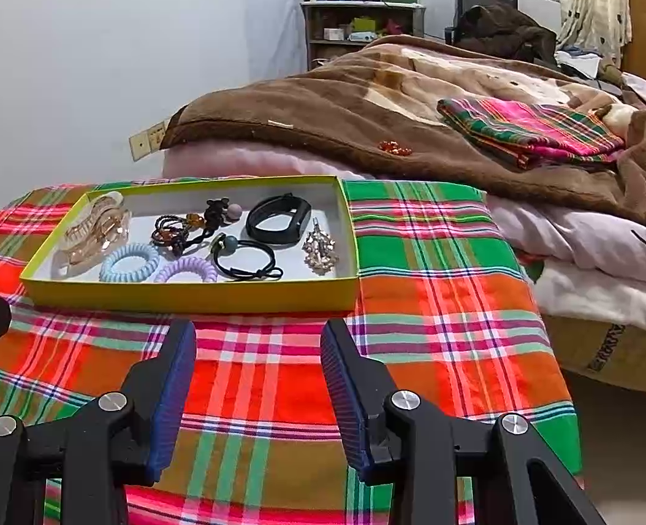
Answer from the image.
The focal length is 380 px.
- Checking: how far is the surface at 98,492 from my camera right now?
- ~49mm
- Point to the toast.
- not found
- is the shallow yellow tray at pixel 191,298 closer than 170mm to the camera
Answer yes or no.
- no
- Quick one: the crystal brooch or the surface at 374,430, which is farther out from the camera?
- the crystal brooch
